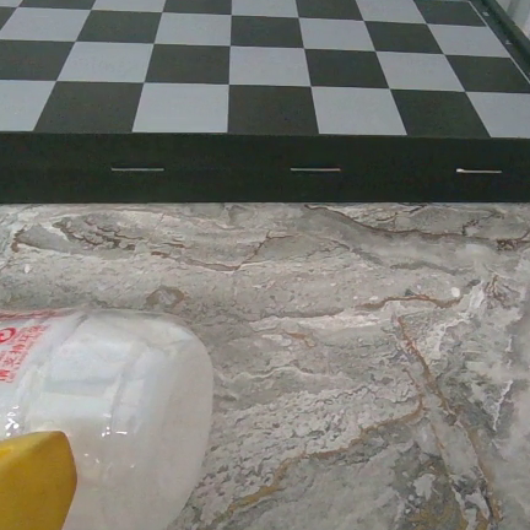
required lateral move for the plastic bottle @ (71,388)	left
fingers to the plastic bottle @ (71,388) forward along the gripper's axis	0.01m
